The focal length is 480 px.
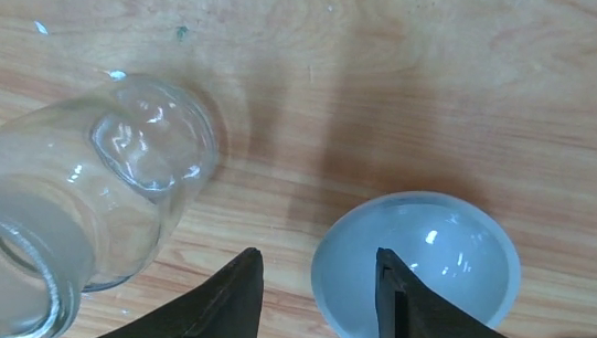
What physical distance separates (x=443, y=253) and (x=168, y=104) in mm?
100

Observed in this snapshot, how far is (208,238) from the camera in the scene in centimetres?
17.7

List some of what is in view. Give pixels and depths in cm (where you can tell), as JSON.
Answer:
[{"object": "small clear glass cup", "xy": [56, 224]}, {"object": "small white round dish", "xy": [437, 257], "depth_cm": 15.4}]

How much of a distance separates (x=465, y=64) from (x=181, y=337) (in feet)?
0.362

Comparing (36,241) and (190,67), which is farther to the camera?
(190,67)

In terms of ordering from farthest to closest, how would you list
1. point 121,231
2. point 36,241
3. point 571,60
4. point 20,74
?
point 20,74 > point 571,60 > point 121,231 > point 36,241

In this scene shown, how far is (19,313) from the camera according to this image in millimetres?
96

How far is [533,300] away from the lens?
0.169 m

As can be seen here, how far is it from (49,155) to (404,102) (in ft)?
0.320

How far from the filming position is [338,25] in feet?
0.465

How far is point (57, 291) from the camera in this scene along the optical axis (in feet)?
0.296

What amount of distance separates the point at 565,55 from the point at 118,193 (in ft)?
0.421

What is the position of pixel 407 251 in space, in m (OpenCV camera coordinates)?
(0.037, 0.028, 0.156)

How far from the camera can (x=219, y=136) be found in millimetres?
160

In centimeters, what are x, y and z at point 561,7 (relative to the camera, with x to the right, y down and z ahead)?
(7.5, -4.6, 13.1)

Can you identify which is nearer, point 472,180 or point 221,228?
point 472,180

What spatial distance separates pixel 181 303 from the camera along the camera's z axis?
99 millimetres

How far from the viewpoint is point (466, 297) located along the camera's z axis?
0.503 ft
